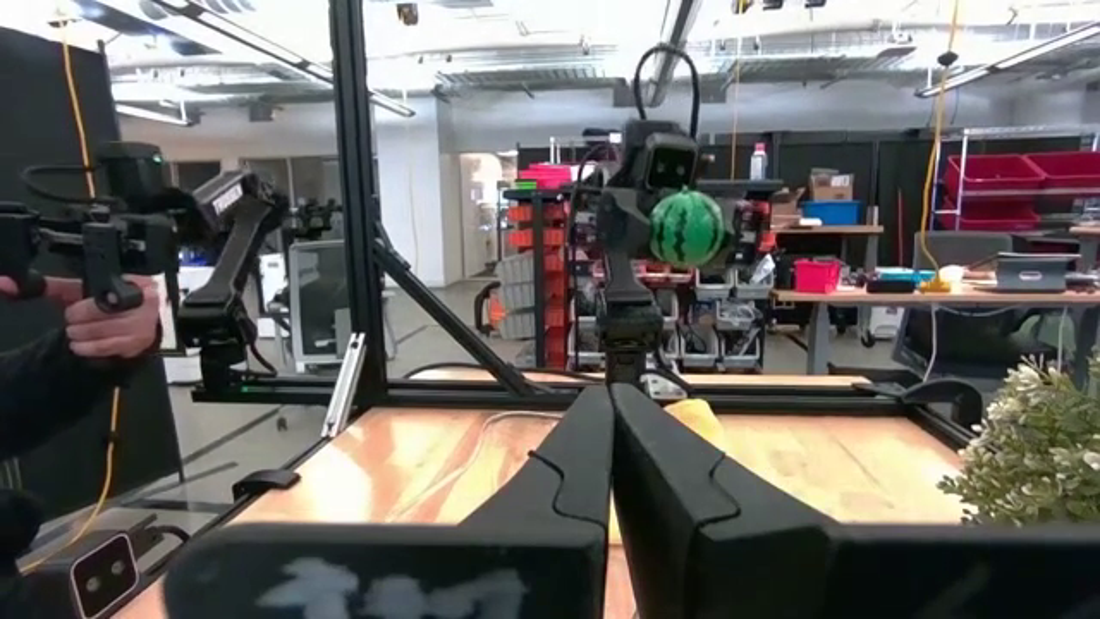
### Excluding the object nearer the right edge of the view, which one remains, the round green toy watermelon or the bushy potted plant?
The round green toy watermelon.

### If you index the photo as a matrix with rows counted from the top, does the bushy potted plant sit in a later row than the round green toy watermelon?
Yes.

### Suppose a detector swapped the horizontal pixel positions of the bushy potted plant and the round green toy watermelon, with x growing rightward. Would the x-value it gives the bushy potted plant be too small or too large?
Too small.

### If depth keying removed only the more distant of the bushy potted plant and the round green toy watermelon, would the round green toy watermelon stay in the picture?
No.

